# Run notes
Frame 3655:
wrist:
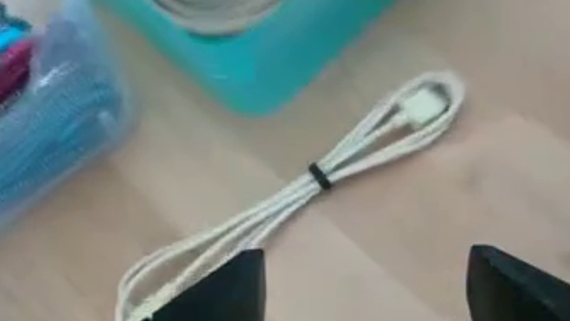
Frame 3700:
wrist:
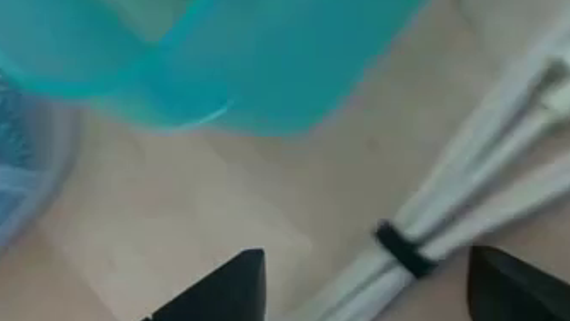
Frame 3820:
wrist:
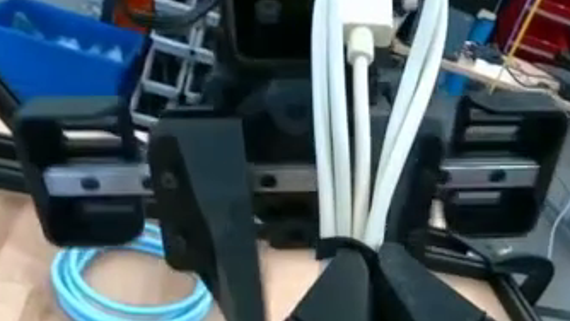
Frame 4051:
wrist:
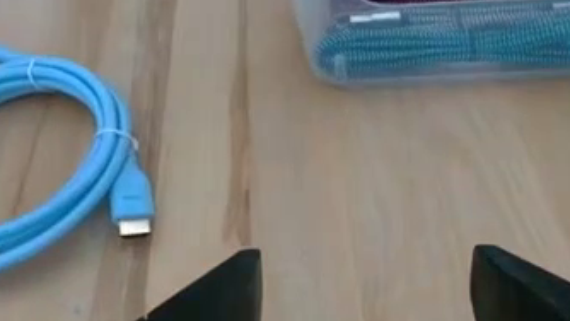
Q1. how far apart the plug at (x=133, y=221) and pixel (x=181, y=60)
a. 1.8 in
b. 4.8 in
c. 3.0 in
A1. b

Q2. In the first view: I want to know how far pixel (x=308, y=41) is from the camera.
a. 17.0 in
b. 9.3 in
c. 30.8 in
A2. b

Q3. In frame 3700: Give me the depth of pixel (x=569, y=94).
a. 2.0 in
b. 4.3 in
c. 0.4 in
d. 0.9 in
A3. b

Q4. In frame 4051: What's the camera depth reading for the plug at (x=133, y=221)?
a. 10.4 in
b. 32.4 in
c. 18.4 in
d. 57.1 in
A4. a

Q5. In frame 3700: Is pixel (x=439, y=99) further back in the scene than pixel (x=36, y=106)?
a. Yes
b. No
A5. b

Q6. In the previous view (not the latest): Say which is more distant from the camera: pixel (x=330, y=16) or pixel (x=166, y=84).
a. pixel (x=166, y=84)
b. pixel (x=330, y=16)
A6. a

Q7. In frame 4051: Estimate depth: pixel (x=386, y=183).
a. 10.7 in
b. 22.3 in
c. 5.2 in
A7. a

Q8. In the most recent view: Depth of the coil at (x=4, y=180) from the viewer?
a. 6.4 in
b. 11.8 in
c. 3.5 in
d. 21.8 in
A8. b

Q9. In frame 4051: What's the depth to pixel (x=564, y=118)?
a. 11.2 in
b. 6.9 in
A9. a

